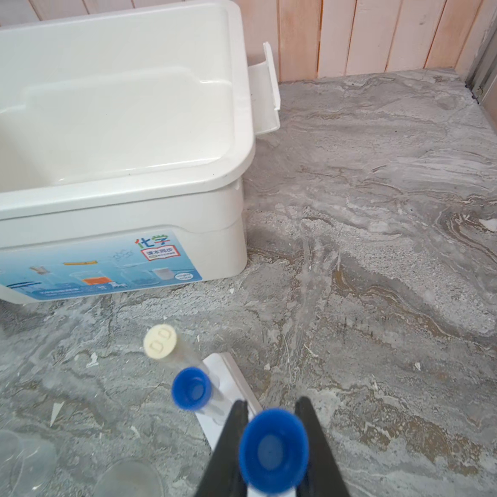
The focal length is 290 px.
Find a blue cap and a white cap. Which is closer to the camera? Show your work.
Blue cap: at (274, 449), depth ≈ 7.0 cm
White cap: at (160, 338), depth ≈ 13.1 cm
Comparison: 7.0 < 13.1
Answer: blue cap
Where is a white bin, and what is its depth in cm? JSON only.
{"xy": [66, 135], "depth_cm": 36.9}
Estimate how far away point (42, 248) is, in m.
0.223
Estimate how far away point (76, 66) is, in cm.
31.3
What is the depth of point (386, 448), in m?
0.242
